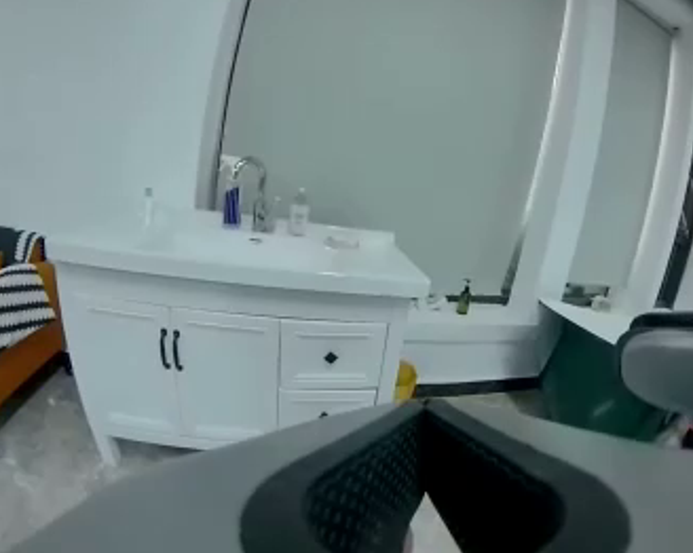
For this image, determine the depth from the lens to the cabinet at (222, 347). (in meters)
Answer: Approx. 0.866 m
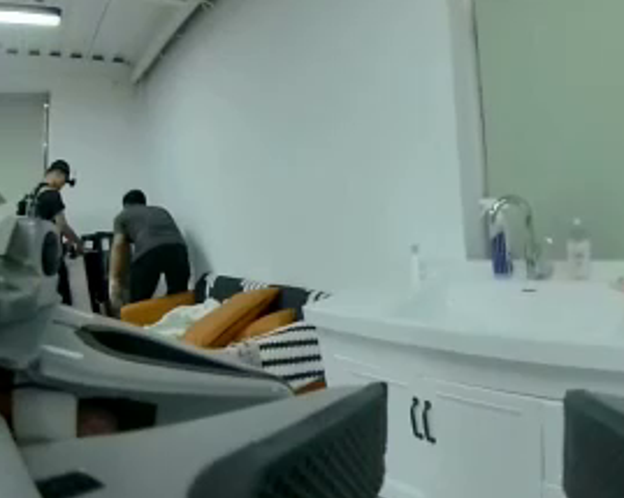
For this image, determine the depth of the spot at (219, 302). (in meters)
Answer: Approx. 2.569 m
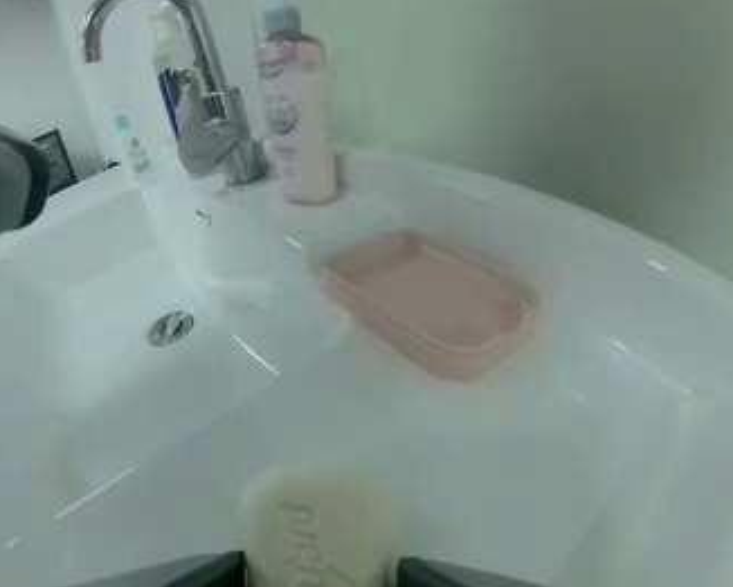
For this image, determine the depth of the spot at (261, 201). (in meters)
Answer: Approx. 0.333 m
